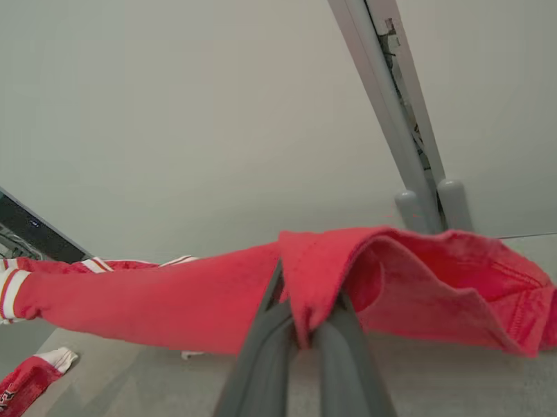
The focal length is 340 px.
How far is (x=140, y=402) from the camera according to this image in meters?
0.358

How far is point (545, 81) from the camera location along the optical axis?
312mm

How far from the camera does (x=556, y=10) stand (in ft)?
0.907

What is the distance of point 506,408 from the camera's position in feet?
0.655

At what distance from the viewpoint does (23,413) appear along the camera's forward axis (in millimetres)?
437

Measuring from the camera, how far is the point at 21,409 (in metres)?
0.436

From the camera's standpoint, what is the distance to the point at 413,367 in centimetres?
25.1
